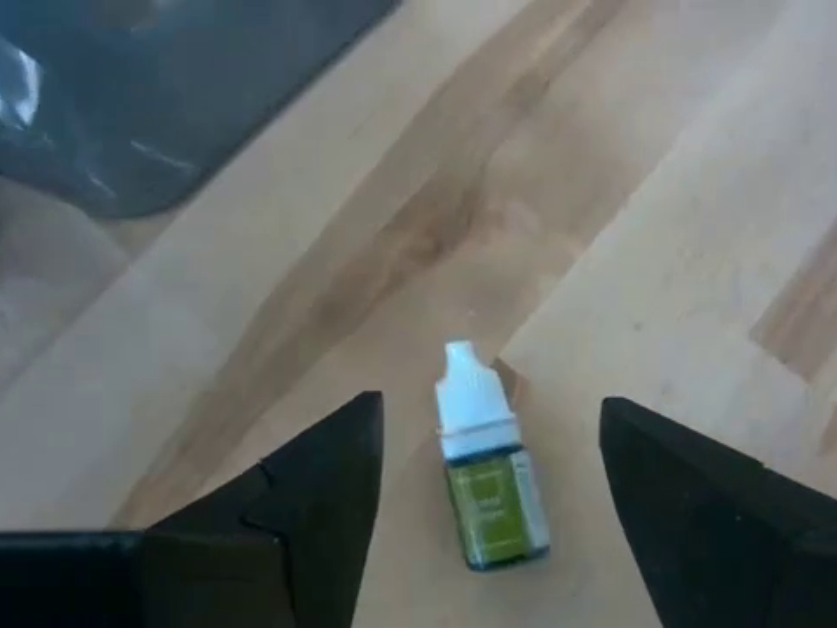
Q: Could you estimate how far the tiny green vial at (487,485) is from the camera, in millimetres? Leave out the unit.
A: 117
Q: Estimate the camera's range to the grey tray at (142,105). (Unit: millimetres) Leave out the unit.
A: 153
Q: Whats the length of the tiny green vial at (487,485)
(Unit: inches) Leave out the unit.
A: 1.9
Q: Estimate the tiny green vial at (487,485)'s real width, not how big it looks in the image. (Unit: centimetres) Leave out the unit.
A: 1.7
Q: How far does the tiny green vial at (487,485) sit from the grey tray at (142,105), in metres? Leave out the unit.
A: 0.135
